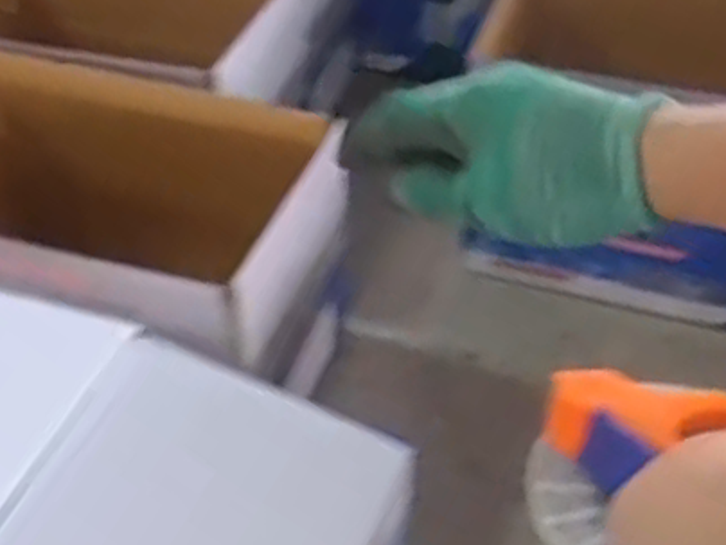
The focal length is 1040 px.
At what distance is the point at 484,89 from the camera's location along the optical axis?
0.463m

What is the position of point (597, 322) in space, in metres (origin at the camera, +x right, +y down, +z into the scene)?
(0.251, 0.054, 1.124)

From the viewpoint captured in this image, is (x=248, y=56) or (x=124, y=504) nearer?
(x=124, y=504)

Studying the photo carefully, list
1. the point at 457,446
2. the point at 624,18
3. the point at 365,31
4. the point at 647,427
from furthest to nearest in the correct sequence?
1. the point at 365,31
2. the point at 624,18
3. the point at 457,446
4. the point at 647,427

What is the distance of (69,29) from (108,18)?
0.193ft

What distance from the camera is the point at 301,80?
1.192 meters

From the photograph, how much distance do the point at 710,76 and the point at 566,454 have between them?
2.043 ft

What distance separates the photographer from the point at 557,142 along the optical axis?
42.7 cm

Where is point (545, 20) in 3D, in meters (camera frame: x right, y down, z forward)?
(0.206, -0.285, 1.192)

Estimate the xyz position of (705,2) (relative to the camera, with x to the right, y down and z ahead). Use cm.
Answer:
(36.0, -28.4, 111.5)

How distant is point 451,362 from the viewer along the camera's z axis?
1.079 m

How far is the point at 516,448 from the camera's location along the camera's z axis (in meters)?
1.035

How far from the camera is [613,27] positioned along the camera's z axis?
46.68 inches

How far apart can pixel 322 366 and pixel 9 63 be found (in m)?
0.427

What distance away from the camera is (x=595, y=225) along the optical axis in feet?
1.436

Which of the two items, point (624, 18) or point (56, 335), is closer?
point (56, 335)

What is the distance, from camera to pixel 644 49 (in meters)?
1.187

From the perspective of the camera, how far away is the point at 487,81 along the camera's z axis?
0.468 metres

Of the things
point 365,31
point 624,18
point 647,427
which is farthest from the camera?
point 365,31

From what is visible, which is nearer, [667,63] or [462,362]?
[462,362]

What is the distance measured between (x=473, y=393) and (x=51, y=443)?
0.706m

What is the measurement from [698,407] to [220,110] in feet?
1.586

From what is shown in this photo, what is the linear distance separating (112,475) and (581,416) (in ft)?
1.297
